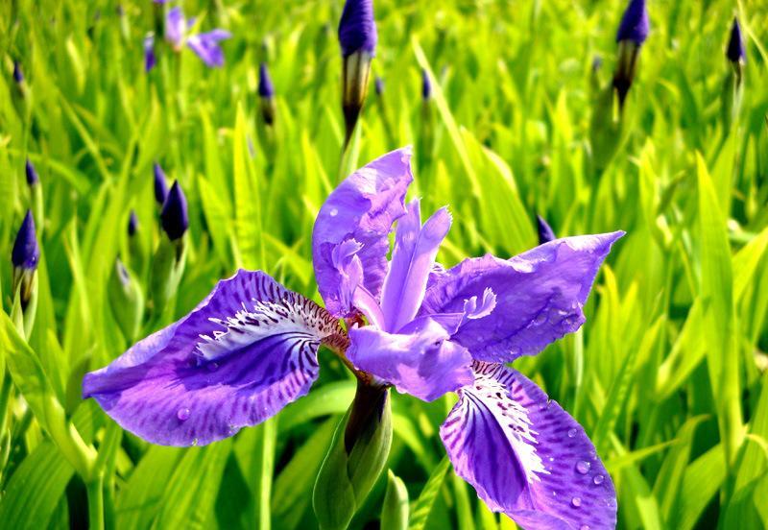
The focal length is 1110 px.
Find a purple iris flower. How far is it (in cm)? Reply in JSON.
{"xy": [195, 40], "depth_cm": 112.5}
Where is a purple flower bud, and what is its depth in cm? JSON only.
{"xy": [26, 246], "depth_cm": 49.3}
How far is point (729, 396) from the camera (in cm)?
54.3
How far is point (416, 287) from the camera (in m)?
0.435
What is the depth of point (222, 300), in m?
0.410
